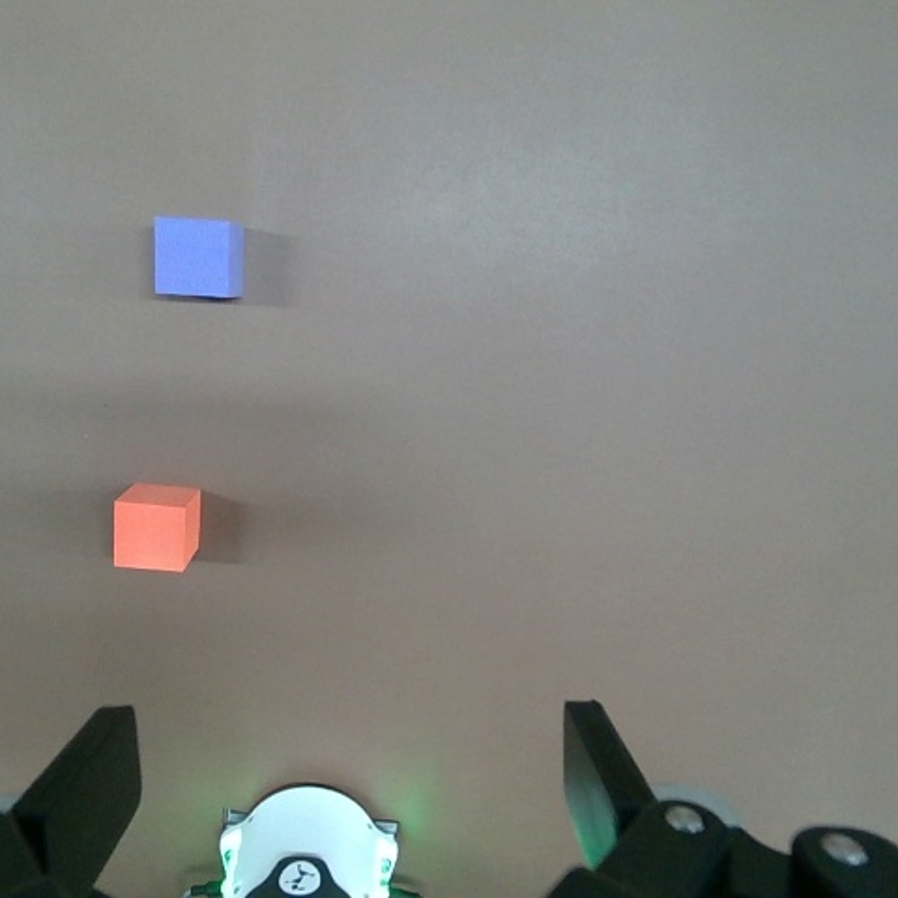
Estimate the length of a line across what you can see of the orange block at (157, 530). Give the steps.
Actual size ~ 7.8 cm
Edges: (157, 485), (157, 569)
Size in the image = 569 - 485 = 84 px
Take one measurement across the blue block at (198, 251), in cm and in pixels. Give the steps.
Actual size ~ 5.9 cm
Edges: (197, 295), (200, 219)
Size in the image = sqrt((200 - 197)**2 + (295 - 219)**2) = 76 px
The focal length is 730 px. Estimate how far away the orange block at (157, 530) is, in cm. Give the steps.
Depth = focal length * actual size / size in the image = 730 * 7.8 / 84 = 67.8 cm
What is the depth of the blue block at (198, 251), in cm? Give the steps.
Depth = focal length * actual size / size in the image = 730 * 5.9 / 76 = 56.7 cm
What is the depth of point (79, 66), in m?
0.594
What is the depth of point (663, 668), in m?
0.729
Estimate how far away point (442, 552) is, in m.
0.697
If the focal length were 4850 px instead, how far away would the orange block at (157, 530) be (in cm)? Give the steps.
Depth = focal length * actual size / size in the image = 4850 * 7.8 / 84 = 450.4 cm
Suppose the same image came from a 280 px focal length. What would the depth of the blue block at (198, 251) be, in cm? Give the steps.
Depth = focal length * actual size / size in the image = 280 * 5.9 / 76 = 21.7 cm
